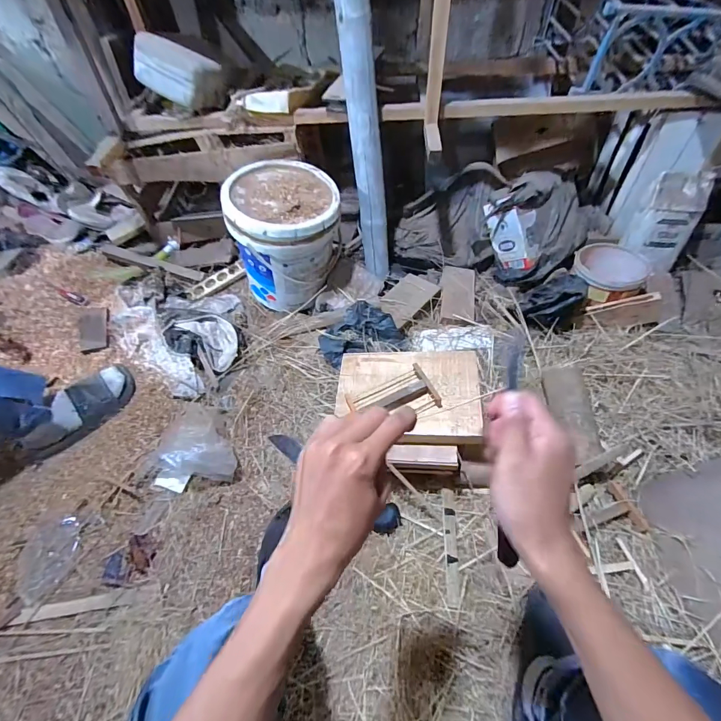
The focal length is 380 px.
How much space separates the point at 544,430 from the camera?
11.09 inches

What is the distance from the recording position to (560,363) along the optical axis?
0.939 meters

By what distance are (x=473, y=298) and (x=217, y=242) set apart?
3.029ft

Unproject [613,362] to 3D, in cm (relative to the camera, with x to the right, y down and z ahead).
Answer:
(59.4, 0.3, 89.1)

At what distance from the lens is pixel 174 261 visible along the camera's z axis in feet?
4.327

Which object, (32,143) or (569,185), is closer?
(569,185)

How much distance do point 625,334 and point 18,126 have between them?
2.147 m

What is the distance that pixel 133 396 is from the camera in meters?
0.998

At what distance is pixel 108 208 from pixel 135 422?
3.022 feet

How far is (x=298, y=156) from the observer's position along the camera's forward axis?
1.053 m

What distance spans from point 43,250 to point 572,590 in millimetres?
1697

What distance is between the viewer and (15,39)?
4.426ft

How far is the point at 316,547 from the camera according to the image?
264mm

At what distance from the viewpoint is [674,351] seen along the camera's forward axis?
0.898 m

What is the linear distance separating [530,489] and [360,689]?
58.4 cm

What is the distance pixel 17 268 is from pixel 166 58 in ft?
2.673

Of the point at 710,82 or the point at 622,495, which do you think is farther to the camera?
the point at 710,82

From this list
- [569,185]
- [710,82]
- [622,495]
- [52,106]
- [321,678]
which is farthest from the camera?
[52,106]

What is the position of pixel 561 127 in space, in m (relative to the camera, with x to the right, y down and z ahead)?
(0.633, -0.733, 1.184)

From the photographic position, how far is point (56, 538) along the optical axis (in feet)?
2.596

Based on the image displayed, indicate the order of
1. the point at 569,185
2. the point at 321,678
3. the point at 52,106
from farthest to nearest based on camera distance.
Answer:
the point at 52,106
the point at 569,185
the point at 321,678

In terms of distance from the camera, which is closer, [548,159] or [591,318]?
[591,318]

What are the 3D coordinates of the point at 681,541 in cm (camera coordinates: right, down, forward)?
(57.7, 32.3, 68.4)
